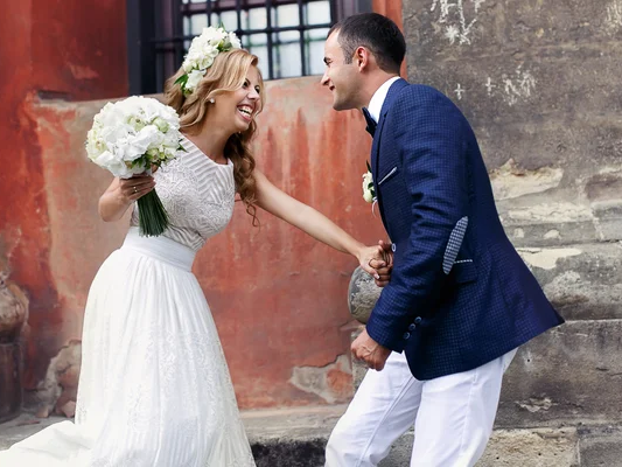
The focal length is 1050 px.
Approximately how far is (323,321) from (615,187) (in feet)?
5.66

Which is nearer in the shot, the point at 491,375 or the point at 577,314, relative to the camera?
the point at 491,375

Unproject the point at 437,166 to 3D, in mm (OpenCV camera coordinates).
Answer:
(356, -190, 2962)

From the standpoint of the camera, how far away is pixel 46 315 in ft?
19.3

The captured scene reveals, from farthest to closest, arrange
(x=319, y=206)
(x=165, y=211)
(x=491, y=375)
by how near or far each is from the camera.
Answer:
(x=319, y=206) → (x=165, y=211) → (x=491, y=375)

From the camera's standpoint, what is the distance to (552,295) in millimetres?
4392

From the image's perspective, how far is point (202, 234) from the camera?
4.22 m

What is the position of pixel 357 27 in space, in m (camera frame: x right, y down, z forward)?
(0.16, -0.69, 3.50)

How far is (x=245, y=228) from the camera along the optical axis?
5.70m

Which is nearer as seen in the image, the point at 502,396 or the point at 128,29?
the point at 502,396

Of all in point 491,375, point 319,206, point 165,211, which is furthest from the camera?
point 319,206

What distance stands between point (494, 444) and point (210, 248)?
2.06 meters

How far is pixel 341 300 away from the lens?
18.1 ft

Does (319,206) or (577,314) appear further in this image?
(319,206)

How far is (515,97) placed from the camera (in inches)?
184

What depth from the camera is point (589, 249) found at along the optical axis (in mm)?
4446

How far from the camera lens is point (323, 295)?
18.2ft

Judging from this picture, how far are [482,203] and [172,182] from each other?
1.44 meters

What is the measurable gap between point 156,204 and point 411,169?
1290 millimetres

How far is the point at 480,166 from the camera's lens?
3.14 m

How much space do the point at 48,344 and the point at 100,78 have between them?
1.65 metres

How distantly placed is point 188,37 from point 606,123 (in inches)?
112

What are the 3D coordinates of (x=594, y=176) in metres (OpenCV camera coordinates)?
(1.24, -0.25, 4.59)
